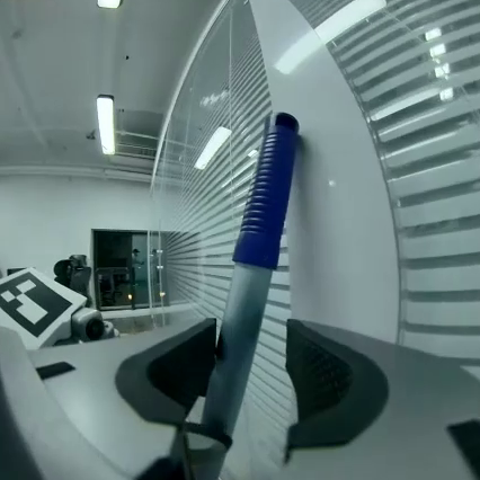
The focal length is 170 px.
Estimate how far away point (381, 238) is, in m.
0.087
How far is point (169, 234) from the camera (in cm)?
91.1
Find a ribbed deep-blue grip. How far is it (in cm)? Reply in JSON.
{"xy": [261, 228], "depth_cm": 10.3}
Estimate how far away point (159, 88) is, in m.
2.117
